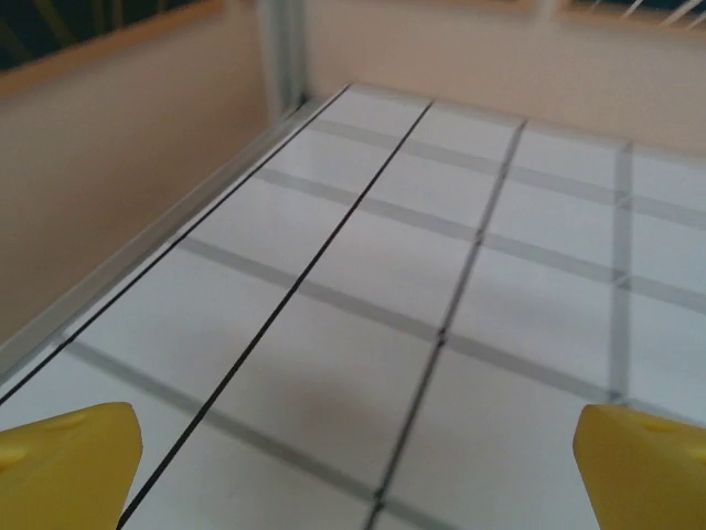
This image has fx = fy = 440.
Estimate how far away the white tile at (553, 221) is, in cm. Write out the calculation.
Physical size ≈ 8.8 cm
Edges: (497, 206), (611, 237)
Size in the image = sqrt((611 - 497)^2 + (237 - 206)^2) = 118 px
Distance = focal length * physical size / size in the image = 440 * 8.8 / 118 = 32.8 cm
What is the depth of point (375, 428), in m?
0.22
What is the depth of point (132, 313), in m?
0.27
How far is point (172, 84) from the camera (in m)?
0.38
